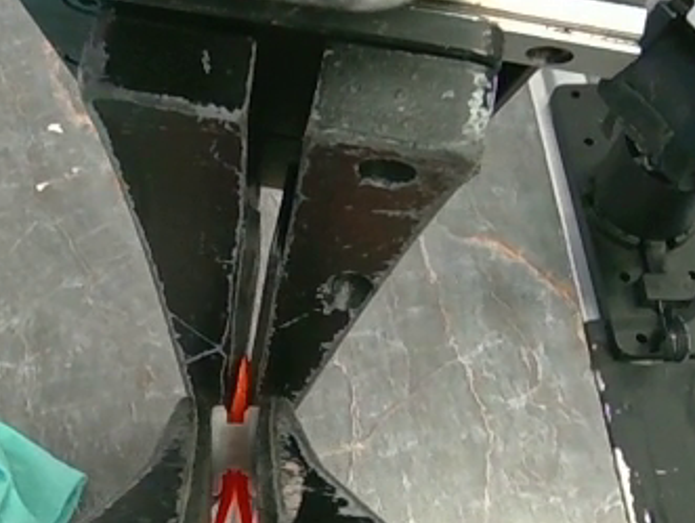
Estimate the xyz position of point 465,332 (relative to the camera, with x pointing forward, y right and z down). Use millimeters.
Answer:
(482, 66, 42)

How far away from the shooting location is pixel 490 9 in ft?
0.350

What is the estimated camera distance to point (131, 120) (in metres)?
0.101

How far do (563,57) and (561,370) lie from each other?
385mm

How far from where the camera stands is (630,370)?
479mm

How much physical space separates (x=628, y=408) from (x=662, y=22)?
0.661 ft

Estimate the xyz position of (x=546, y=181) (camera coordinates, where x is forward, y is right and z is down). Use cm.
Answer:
(54.5, 12.5, -5.0)

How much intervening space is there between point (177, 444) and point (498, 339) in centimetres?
38.6

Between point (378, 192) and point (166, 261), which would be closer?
point (378, 192)

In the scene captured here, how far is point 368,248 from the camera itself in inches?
4.87

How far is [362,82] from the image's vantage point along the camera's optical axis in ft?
0.329

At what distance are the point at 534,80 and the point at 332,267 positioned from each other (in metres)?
0.495

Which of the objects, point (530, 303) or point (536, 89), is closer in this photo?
point (530, 303)

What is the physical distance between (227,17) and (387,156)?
0.025 metres

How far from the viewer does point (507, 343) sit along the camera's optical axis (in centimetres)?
48.1

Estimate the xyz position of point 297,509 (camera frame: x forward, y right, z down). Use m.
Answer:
(0.091, -0.006, 0.028)

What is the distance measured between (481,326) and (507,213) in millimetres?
84

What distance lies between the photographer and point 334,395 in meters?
0.453

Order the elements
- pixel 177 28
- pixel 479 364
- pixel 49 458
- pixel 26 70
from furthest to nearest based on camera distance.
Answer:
1. pixel 26 70
2. pixel 479 364
3. pixel 49 458
4. pixel 177 28

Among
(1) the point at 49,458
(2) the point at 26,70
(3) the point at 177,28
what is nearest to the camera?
(3) the point at 177,28

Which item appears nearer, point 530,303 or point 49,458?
point 49,458

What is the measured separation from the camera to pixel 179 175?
0.112m

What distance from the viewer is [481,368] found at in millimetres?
471
